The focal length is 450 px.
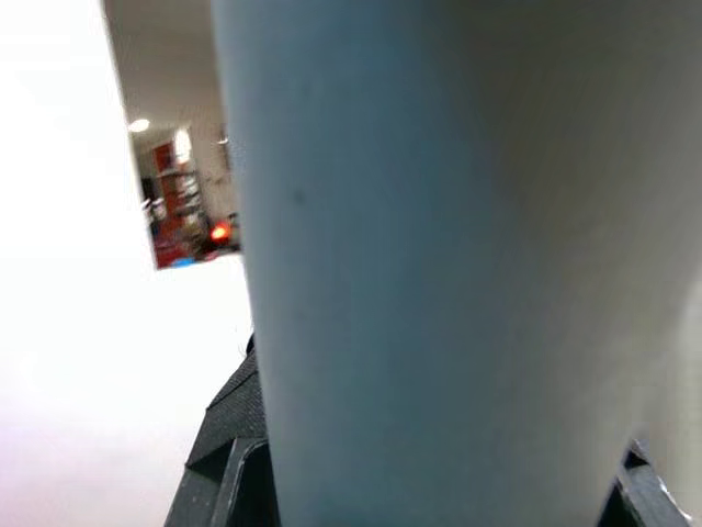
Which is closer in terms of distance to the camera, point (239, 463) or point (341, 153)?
point (341, 153)

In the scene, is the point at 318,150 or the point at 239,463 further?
the point at 239,463

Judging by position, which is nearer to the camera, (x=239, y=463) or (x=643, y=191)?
(x=643, y=191)

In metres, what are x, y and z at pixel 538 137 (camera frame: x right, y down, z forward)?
(0.019, -0.012, 0.045)

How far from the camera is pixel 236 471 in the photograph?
6.1cm

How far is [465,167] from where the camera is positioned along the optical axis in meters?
0.04

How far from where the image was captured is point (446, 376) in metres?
0.05

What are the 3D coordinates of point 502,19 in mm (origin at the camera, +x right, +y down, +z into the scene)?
(14, -22, 40)

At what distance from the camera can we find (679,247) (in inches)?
1.77

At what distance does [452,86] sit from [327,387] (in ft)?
0.12

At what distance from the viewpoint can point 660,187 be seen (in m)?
0.04

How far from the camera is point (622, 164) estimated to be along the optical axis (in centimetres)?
4.2

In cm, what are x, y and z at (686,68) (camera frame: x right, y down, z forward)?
(3.0, -1.7, 3.8)

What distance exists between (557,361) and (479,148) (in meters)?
0.02

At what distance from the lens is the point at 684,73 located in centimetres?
3.9

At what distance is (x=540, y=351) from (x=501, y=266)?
0.01 metres

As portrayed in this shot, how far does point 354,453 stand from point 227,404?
1.14 inches

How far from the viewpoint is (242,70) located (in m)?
0.04

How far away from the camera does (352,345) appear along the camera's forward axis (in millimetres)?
48

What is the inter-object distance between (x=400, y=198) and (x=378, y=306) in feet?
0.04
